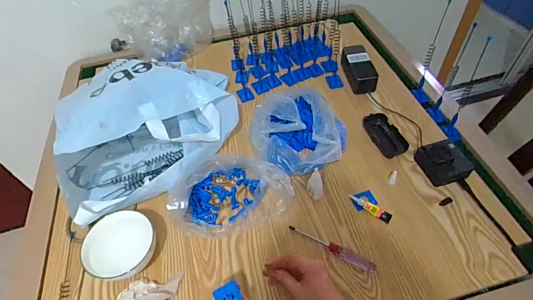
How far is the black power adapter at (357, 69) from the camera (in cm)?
77.9
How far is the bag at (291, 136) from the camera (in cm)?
65.8
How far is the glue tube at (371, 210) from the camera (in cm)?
58.0
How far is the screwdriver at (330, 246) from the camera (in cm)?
53.8
